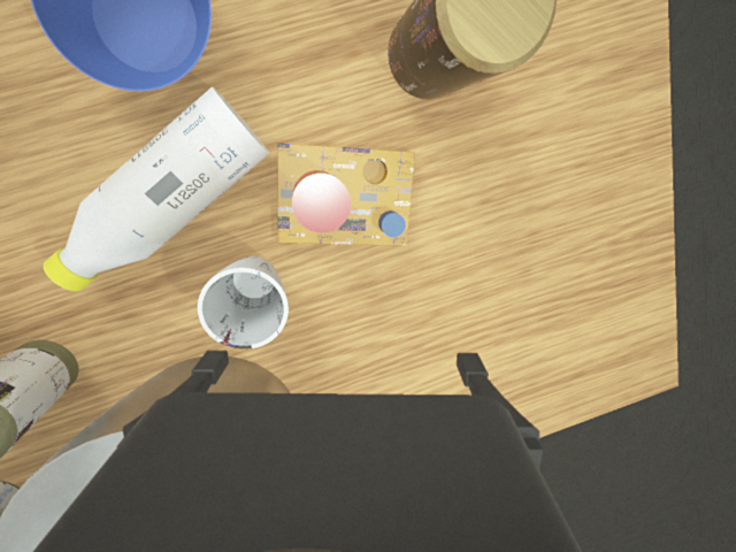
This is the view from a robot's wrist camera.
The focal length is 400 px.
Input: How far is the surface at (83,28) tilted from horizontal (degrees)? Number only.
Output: 62
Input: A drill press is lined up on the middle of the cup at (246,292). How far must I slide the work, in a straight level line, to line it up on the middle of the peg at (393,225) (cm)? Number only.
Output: 13
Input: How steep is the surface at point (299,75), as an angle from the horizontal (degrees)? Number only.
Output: 0
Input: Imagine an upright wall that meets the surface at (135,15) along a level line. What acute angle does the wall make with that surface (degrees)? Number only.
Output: 90
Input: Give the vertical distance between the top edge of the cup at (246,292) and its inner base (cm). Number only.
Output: 7
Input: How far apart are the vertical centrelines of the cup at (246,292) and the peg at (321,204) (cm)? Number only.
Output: 9
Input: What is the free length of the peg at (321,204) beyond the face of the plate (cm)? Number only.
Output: 6
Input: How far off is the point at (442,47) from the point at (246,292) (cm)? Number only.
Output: 24
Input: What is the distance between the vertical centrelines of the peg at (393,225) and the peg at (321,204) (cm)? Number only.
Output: 6
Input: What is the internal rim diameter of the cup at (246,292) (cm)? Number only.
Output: 5
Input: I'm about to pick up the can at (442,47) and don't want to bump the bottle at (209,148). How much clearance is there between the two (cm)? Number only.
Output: 11
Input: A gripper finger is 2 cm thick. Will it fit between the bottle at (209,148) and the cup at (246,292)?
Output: yes
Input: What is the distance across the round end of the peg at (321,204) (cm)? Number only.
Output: 4
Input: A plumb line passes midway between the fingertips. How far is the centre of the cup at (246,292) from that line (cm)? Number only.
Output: 6
